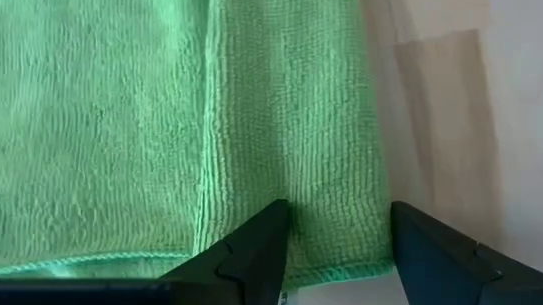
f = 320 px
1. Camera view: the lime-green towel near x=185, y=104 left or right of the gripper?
left
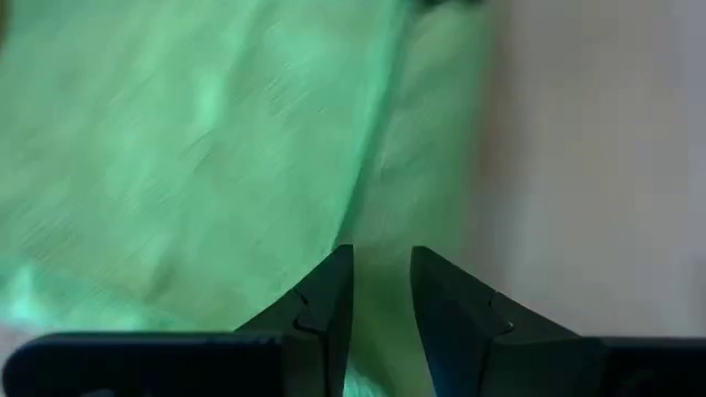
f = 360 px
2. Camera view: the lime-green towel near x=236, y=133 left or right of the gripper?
left
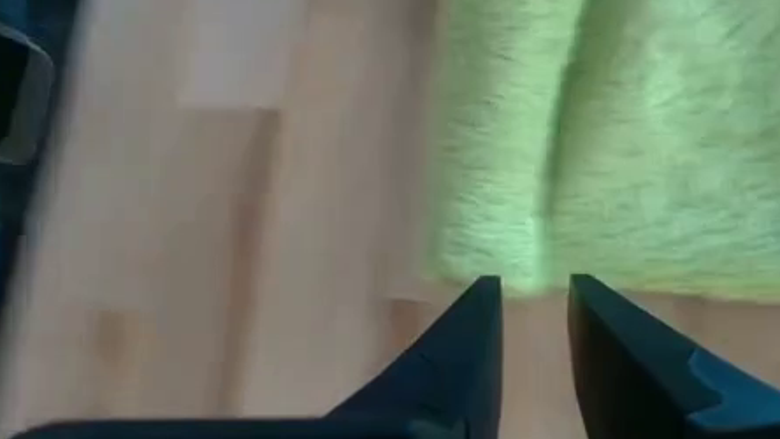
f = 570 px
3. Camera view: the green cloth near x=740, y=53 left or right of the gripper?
right
